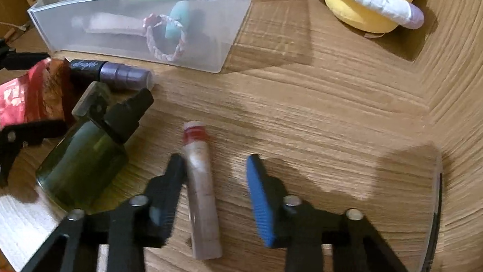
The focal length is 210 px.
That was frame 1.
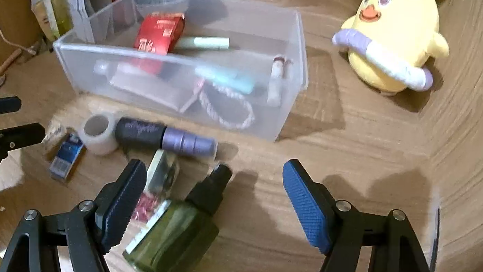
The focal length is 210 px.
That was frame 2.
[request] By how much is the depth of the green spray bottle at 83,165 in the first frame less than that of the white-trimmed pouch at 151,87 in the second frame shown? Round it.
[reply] 9 centimetres
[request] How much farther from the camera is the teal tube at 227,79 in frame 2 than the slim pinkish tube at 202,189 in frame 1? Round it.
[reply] 5 centimetres
